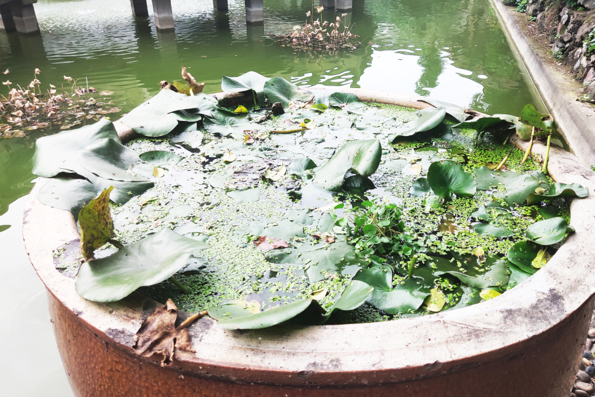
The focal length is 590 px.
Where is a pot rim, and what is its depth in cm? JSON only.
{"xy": [369, 338], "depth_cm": 111.9}
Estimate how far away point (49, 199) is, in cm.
136.1
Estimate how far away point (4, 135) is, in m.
2.943
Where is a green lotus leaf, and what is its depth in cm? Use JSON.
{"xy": [136, 266], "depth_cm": 123.5}
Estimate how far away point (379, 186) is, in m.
1.673
